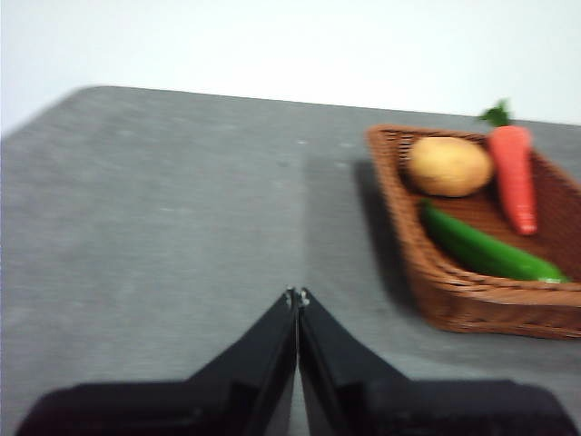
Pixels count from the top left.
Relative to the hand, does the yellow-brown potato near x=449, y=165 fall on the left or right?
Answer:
right
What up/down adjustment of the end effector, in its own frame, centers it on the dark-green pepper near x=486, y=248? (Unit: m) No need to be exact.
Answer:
down: 0.06
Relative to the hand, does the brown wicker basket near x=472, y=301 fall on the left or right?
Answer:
right
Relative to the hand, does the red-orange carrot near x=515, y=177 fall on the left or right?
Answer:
right
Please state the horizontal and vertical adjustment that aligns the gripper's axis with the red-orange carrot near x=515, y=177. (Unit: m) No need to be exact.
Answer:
right: 0.22, down: 0.04
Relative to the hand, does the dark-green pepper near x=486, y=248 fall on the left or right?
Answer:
right
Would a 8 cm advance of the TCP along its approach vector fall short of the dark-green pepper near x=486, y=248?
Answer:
Yes.
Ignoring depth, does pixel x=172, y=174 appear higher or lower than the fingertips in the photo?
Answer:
Higher.
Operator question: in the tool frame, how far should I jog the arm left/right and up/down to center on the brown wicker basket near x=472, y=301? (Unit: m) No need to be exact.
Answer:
right: 0.10, down: 0.06
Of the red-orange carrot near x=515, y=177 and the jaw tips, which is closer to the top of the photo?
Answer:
The red-orange carrot near x=515, y=177.
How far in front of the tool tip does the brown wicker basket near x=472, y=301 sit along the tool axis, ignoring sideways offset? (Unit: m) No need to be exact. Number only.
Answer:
0.09
